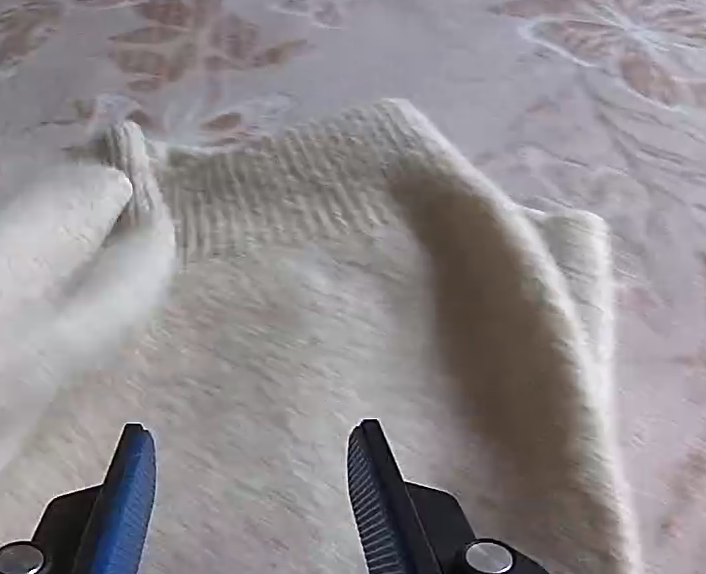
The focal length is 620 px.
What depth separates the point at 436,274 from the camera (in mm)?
218

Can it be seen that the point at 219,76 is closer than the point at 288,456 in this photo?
No

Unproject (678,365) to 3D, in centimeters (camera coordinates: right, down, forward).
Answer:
(12.8, 2.9, 21.7)

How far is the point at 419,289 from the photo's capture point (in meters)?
0.22

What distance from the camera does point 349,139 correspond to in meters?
0.25

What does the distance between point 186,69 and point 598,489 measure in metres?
0.30

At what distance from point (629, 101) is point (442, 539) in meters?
0.28

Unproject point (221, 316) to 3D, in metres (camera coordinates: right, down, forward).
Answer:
(-0.046, 0.010, 0.216)

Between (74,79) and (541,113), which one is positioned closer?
(541,113)

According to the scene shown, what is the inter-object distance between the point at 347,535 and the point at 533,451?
0.06 meters

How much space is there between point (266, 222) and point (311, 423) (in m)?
0.09

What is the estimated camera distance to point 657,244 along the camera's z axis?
24.6 cm

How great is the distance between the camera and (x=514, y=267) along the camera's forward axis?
201 mm

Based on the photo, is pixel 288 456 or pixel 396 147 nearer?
pixel 288 456

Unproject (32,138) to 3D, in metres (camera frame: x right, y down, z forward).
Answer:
(-0.182, -0.087, 0.316)

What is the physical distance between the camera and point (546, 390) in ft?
0.59

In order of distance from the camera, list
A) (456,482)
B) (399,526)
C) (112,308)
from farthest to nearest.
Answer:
(112,308)
(456,482)
(399,526)

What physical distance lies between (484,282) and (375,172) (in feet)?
0.22

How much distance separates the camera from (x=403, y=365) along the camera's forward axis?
0.21 m

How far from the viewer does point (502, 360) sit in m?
0.19

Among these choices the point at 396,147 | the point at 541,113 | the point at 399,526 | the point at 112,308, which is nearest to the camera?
the point at 399,526

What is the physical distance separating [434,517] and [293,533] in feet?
0.30

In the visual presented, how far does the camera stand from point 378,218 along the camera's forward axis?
23.3 cm
